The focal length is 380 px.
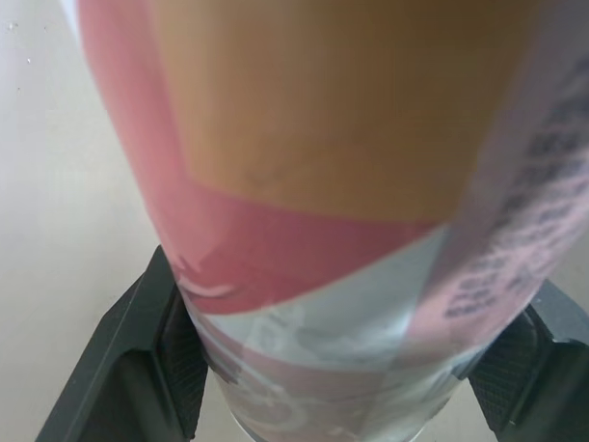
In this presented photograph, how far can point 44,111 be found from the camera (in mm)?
141

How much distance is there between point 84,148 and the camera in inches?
5.41

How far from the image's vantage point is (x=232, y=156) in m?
0.045

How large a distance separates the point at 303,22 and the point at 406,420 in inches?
2.61

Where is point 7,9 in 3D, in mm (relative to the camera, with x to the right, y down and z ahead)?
(-116, -86, 150)

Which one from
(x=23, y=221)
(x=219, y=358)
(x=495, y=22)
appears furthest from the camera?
(x=23, y=221)

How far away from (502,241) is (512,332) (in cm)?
2.3

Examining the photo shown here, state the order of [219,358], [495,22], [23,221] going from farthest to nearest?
[23,221]
[219,358]
[495,22]

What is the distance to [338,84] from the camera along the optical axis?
39 millimetres

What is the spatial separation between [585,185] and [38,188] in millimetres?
155

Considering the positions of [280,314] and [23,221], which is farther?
[23,221]

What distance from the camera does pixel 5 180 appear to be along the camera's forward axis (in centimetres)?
13.4

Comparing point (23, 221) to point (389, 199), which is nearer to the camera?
point (389, 199)

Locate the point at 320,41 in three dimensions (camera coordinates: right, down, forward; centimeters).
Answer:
(0.3, -1.8, 3.7)

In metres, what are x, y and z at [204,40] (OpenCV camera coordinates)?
(-0.009, -0.019, 0.040)

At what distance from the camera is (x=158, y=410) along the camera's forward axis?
0.063 m

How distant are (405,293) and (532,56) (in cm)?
3.2

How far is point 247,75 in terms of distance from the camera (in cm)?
4.0

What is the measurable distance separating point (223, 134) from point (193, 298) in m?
0.029

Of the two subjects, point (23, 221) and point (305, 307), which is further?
point (23, 221)

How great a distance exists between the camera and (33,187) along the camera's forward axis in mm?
133

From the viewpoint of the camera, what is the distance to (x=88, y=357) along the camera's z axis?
0.193ft

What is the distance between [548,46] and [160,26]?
0.135 feet
